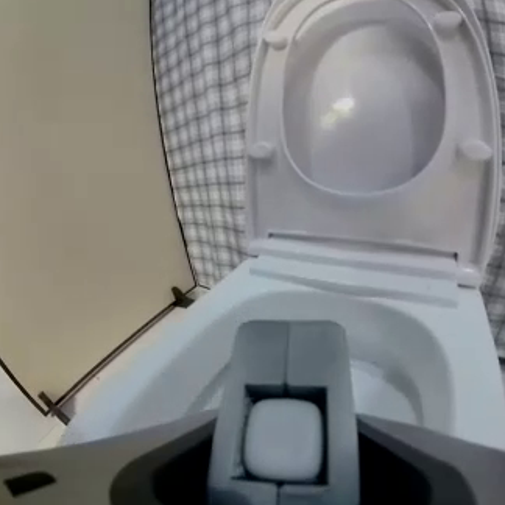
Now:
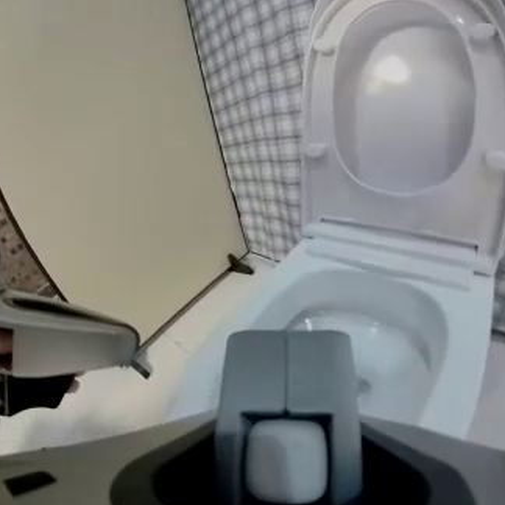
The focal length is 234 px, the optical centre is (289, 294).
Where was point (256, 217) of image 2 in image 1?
[203, 246]
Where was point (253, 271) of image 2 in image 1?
[193, 302]
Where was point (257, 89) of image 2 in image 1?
[209, 107]
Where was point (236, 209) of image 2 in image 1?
[182, 238]
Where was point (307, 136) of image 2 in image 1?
[253, 135]
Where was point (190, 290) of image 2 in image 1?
[128, 327]
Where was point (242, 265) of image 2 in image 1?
[187, 299]
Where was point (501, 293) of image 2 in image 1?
hidden
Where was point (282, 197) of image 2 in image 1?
[231, 223]
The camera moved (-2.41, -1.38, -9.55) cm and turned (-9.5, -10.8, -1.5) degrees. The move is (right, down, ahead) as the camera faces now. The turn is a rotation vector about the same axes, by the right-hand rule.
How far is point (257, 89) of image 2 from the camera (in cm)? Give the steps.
In image 1: (209, 107)
Lens distortion: too large to triangulate
Depth by eye ≈ 65.8 cm
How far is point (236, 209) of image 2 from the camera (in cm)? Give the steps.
In image 1: (182, 238)
Lens distortion: too large to triangulate
Depth by eye ≈ 115.3 cm
